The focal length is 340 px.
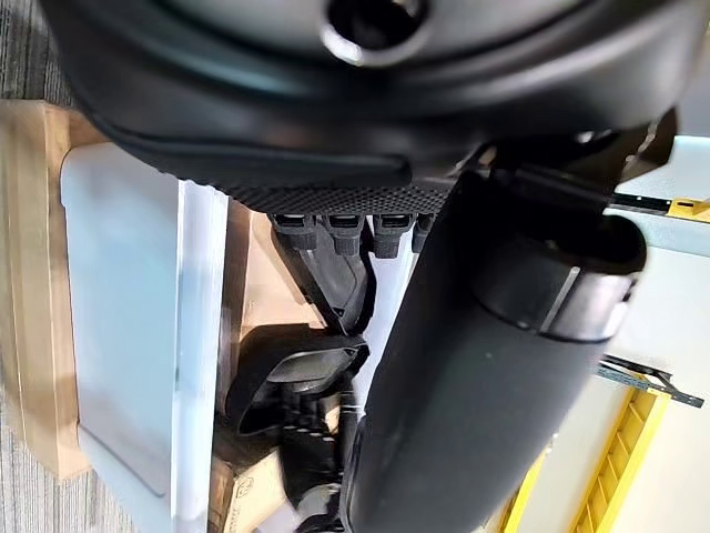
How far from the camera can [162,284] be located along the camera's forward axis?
273 millimetres

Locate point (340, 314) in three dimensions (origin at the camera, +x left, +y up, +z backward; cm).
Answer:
(4.9, -5.2, -52.3)

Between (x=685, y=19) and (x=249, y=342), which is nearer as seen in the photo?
(x=685, y=19)

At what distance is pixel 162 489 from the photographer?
1.019 ft

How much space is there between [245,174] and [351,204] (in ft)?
0.105

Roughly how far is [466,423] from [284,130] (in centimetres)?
6.3

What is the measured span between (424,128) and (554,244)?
1.01 inches

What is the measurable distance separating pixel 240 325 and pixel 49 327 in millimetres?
232

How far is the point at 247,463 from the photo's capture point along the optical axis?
1.274ft

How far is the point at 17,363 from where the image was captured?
46.6 centimetres

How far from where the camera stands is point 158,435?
30.4 centimetres

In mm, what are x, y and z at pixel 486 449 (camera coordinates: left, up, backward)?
(-24, -35, -70)

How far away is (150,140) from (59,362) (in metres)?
0.511

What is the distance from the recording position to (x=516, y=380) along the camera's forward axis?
0.199 feet

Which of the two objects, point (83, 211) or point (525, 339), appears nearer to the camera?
point (525, 339)

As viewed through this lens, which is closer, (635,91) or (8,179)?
(635,91)

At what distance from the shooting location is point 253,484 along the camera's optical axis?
40.4 cm

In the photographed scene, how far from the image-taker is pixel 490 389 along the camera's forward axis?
63 mm

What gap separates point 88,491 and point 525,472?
922mm

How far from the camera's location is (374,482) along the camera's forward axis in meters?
0.086

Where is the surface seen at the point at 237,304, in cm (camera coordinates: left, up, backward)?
(15.6, -2.7, -39.3)

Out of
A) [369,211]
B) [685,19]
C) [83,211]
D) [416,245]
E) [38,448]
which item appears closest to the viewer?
[685,19]

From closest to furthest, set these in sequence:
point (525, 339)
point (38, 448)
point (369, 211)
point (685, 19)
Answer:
point (685, 19), point (525, 339), point (369, 211), point (38, 448)
